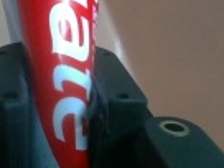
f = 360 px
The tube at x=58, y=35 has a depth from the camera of 9.0 centimeters.
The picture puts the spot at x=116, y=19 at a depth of 19.6 centimeters.
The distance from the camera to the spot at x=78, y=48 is 9.2 centimeters.
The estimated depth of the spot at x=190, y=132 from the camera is 8.2 centimeters.
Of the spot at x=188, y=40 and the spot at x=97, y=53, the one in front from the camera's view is the spot at x=97, y=53.
